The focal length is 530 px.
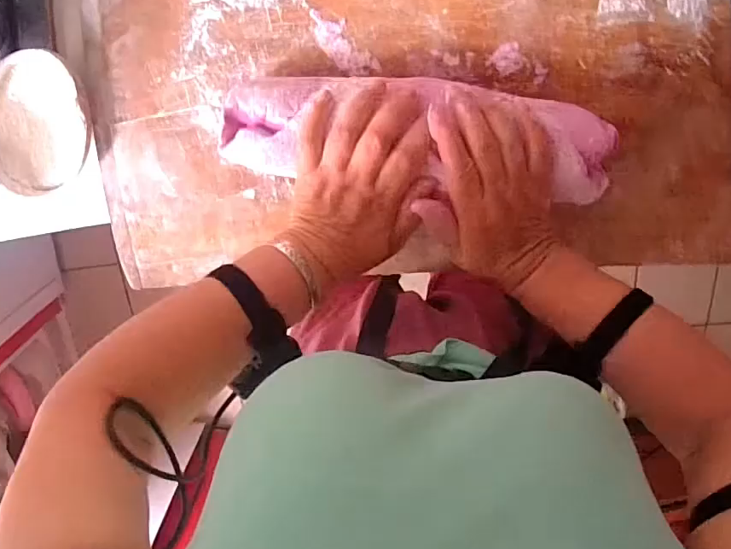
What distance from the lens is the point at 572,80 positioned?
45.1cm

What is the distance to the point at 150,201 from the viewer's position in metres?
0.517

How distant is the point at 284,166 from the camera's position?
1.436 ft

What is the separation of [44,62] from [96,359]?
346mm

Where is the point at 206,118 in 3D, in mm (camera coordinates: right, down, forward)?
(-155, -155, 483)

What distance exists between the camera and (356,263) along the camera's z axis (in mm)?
445

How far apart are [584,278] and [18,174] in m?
0.590

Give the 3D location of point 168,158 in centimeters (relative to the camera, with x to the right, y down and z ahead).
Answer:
(-20.0, -12.0, 50.0)

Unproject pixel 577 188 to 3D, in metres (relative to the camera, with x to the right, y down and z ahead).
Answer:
(0.186, -0.079, 0.431)

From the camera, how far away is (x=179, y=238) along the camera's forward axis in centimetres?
52.9

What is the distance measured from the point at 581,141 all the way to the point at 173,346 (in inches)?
14.37

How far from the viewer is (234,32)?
452mm

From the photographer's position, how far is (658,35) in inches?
16.75

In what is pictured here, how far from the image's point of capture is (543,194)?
42.3 centimetres

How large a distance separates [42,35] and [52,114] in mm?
115

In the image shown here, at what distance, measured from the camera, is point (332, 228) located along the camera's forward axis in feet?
1.420
